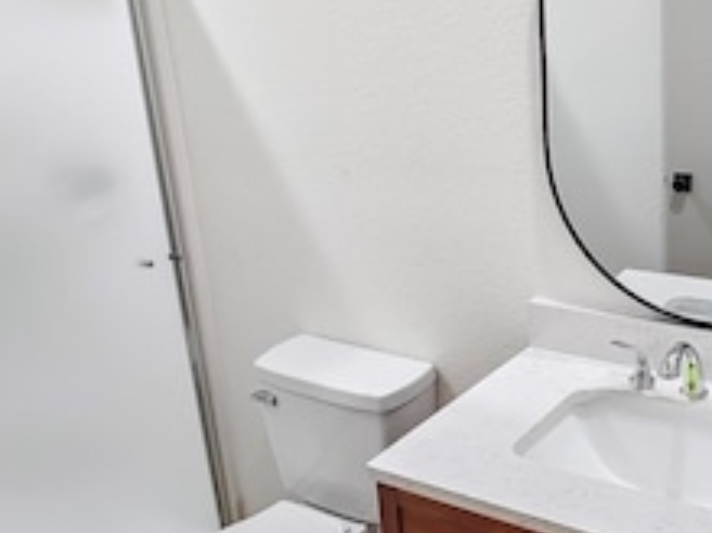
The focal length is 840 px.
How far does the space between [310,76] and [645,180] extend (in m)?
0.74

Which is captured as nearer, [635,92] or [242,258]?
[635,92]

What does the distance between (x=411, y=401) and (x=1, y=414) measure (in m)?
0.91

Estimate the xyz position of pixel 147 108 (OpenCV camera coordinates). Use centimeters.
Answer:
(-45, -36, 207)

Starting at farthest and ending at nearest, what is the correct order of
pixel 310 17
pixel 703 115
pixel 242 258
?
1. pixel 242 258
2. pixel 310 17
3. pixel 703 115

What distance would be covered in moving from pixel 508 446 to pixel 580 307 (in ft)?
1.17

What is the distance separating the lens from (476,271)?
1.66 m

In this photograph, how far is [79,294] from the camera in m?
2.10

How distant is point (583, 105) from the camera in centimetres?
141

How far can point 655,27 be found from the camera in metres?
1.31

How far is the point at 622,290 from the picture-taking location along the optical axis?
1.45 meters

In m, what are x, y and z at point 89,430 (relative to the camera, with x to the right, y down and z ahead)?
(-0.60, 0.39, 2.18)

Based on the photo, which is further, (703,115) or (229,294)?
(229,294)

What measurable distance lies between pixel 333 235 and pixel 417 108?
14.8 inches

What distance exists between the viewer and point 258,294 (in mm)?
2089

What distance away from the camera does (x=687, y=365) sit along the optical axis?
1.35 meters

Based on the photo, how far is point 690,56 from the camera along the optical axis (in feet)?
4.22

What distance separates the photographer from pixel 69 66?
200cm

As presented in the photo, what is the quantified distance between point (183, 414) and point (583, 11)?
4.81ft

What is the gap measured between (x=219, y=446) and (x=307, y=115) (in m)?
0.98

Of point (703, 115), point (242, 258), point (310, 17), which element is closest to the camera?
point (703, 115)

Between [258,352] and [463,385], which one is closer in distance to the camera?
[463,385]

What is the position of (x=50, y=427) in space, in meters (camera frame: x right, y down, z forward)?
(-0.66, 0.36, 2.12)
